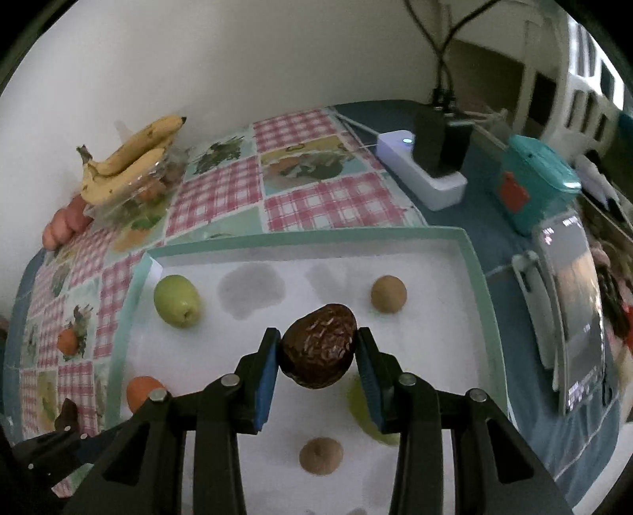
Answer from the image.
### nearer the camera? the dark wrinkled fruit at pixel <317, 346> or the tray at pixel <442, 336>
dark wrinkled fruit

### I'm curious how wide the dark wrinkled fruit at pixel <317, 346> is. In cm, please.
3.4

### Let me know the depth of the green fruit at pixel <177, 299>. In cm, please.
15.9

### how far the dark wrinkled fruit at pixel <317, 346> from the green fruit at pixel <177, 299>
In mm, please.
118

